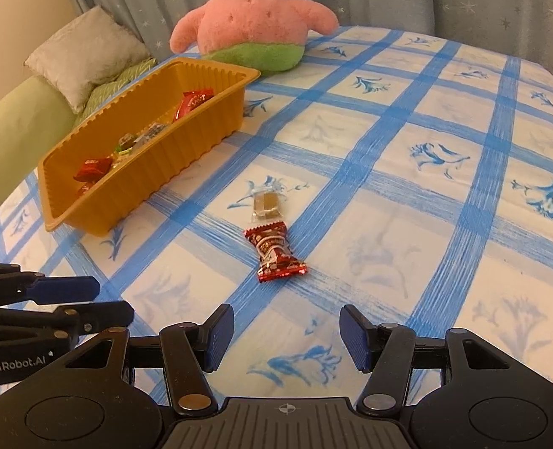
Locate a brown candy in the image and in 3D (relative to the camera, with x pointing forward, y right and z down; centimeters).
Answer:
(266, 202), at (26.4, -0.8, -1.9)

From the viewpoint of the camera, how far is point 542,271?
170mm

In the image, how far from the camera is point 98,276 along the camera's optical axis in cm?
27.1

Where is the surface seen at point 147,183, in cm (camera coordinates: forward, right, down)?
(31.0, -13.5, -4.4)

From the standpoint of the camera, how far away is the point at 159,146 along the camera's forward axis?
28.7 cm

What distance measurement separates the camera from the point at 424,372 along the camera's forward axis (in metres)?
0.152

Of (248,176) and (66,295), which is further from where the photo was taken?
(248,176)

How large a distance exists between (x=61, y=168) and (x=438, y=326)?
1.585ft

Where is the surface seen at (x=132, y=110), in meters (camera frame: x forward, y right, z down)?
(0.414, -0.214, -0.171)

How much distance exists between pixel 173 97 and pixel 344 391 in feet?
1.486

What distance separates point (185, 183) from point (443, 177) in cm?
25.6

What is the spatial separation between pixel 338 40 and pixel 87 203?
1.662ft

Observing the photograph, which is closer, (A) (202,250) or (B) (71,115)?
(A) (202,250)

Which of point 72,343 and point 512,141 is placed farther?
point 512,141

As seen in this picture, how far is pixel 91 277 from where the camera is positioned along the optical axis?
0.203 metres

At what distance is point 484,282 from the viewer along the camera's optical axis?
18.2cm

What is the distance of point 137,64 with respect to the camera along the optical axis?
1.117m

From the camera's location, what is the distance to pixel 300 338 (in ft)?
0.634
